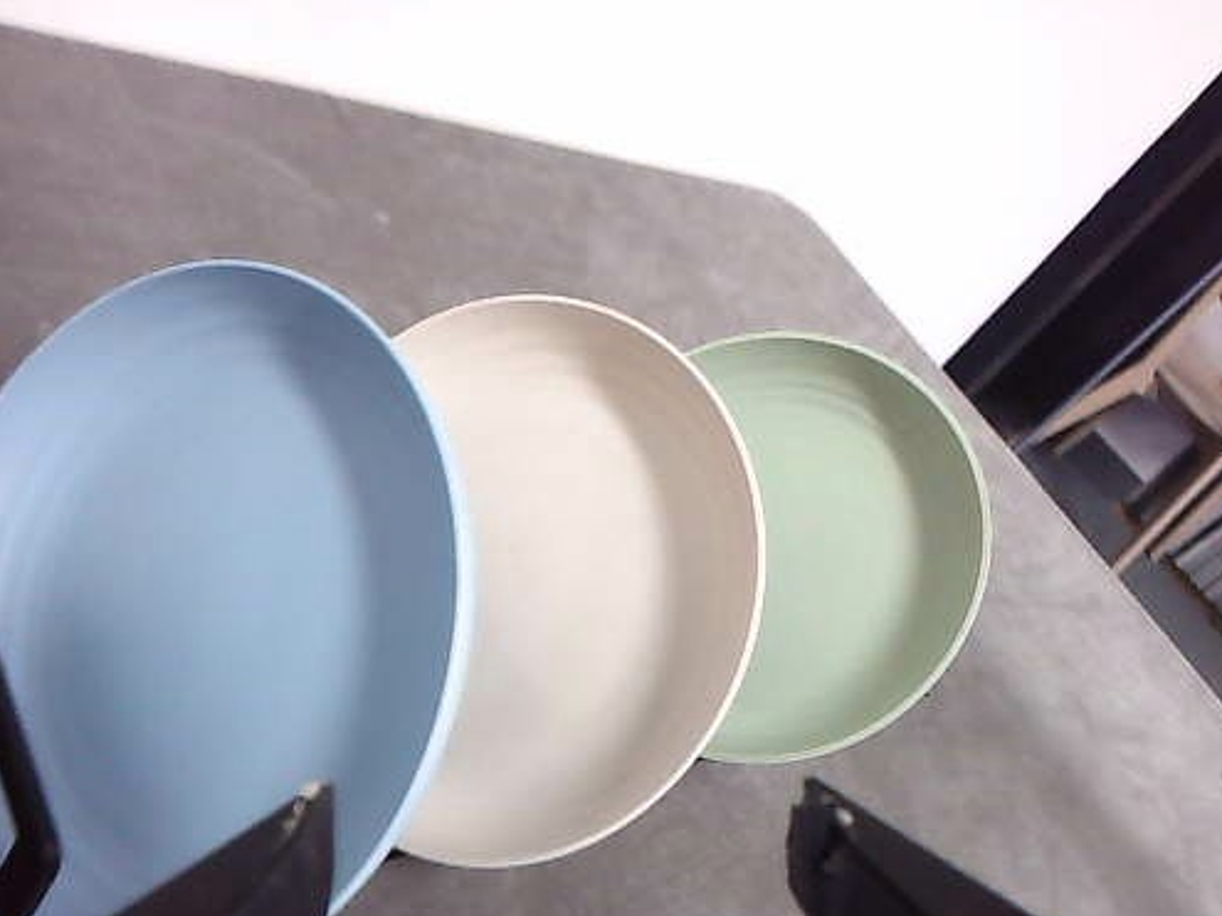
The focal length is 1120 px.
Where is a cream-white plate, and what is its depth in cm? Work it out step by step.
Position in the image: (583, 569)
Endpoints: (579, 302), (582, 847)
Size in the image = √((582 − 579)² + (847 − 302)²) = 545 px
Real size ≈ 18.7 cm
Depth = focal length × real size ÷ size in the image = 1120 × 18.7 ÷ 545 = 38.4 cm
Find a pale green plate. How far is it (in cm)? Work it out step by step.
Position in the image: (847, 532)
Endpoints: (838, 342), (848, 747)
Size in the image = √((848 − 838)² + (747 − 342)²) = 405 px
Real size ≈ 18.5 cm
Depth = focal length × real size ÷ size in the image = 1120 × 18.5 ÷ 405 = 51.2 cm
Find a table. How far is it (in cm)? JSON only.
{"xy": [55, 176], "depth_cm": 57.3}
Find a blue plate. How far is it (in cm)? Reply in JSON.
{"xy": [191, 578], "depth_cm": 34.6}
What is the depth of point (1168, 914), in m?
0.672
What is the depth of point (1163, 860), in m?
0.707
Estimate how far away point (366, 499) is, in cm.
31.8
